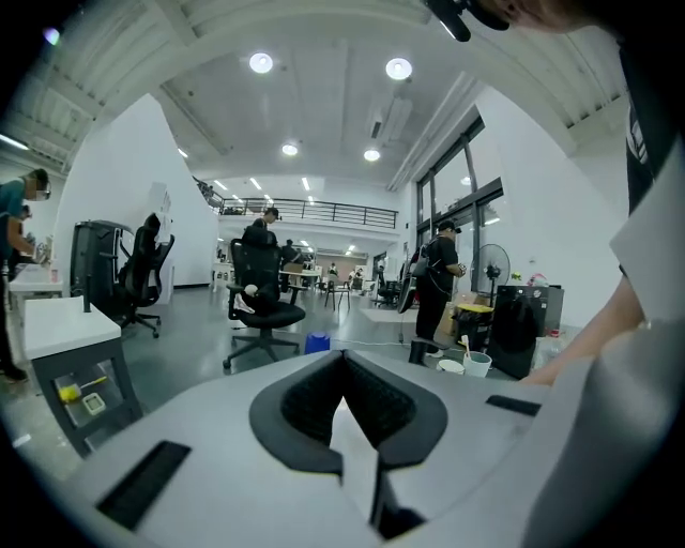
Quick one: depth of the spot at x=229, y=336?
4.9 ft from the camera.
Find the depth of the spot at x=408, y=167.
Its depth is about 16.5 ft.
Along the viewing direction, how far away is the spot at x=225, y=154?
About 17.9 ft from the camera.
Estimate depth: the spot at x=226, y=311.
That's 7.4 ft.
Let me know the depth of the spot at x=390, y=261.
Estimated at 20.9 ft.
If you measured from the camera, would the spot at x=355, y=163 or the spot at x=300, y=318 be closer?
It's the spot at x=300, y=318.
